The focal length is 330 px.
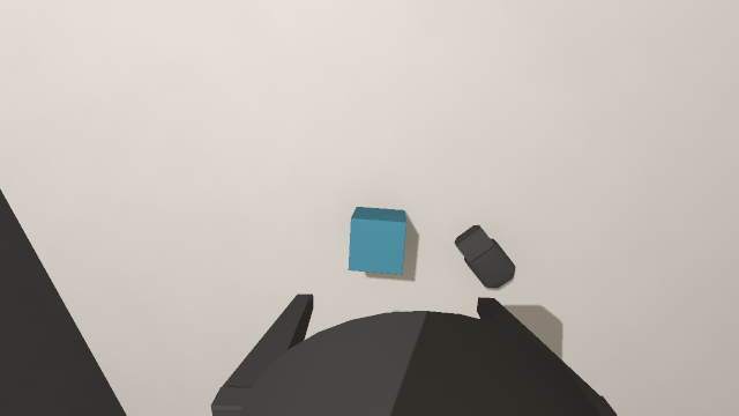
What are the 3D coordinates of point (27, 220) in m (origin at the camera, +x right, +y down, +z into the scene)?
(-0.285, 0.010, 0.276)

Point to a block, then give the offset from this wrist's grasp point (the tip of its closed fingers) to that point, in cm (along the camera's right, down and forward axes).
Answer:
(378, 240), offset (-0.4, -1.5, 9.0)

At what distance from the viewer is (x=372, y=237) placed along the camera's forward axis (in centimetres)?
22.1

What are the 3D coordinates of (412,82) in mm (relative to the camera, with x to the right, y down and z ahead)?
(30, -88, 233)

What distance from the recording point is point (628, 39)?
0.716ft

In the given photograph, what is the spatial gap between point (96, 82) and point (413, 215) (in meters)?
0.257

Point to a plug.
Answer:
[485, 258]

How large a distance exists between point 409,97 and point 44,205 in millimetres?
307

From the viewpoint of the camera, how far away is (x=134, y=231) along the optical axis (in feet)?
0.893

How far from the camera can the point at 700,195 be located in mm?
237

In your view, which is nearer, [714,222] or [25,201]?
[714,222]

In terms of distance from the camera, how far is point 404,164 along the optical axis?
246 mm

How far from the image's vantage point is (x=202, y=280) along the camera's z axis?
0.911 ft

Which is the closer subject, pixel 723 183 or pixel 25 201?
pixel 723 183

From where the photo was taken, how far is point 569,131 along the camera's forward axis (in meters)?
0.233

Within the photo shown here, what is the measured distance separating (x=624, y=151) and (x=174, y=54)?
327 mm

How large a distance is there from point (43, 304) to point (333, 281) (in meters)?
0.486

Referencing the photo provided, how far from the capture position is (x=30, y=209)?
10.79 inches
